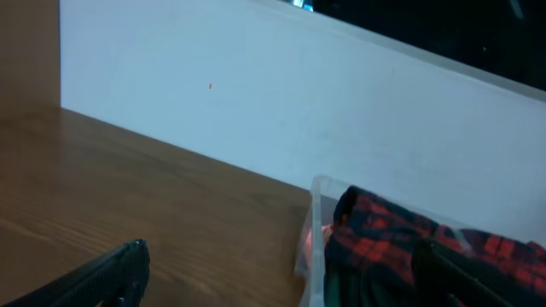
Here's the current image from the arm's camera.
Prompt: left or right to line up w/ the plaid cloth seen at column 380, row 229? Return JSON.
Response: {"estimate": "right"}

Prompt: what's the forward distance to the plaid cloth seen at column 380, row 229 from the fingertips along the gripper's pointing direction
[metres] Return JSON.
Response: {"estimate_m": 0.182}

